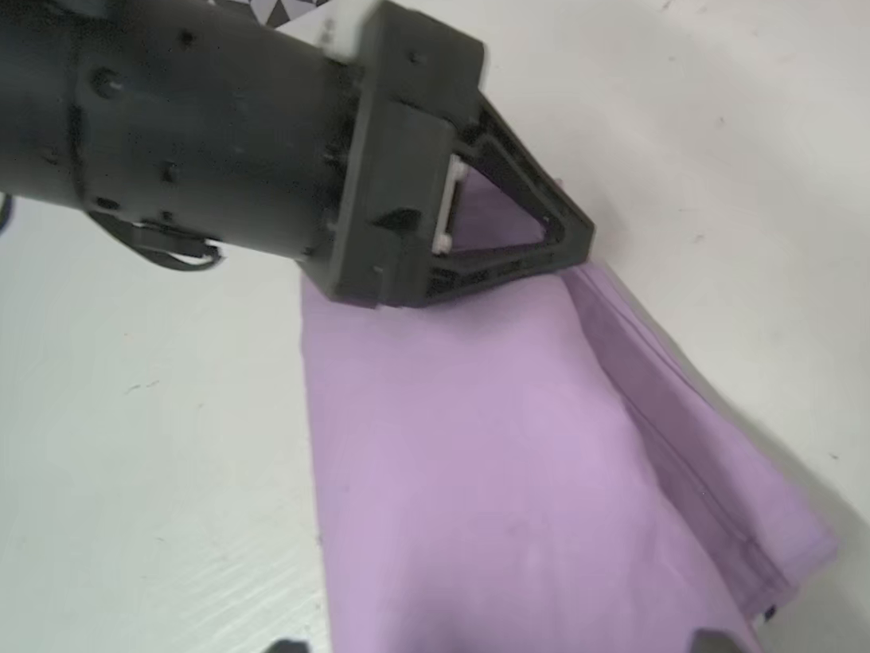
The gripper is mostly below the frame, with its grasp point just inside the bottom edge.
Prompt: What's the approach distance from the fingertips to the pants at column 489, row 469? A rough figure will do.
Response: Around 59 millimeters.

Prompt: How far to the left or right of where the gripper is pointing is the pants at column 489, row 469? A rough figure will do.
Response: Right: 8 millimeters.

